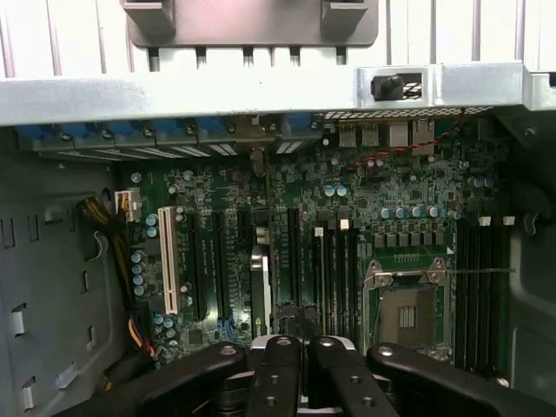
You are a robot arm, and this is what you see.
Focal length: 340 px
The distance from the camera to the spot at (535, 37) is 0.30 m.
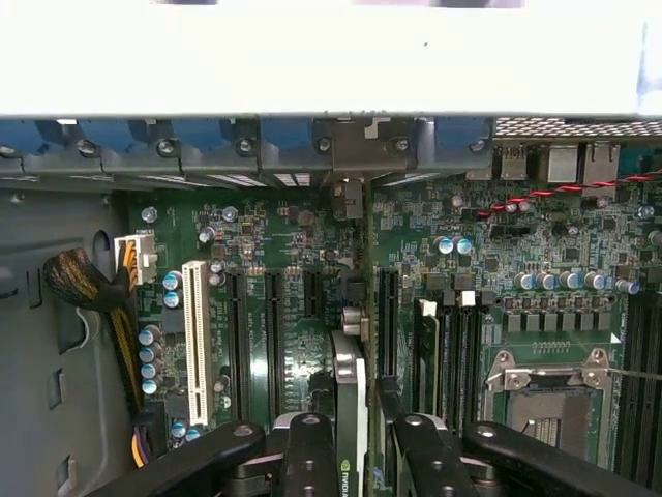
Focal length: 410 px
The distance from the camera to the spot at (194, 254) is 0.22 m.
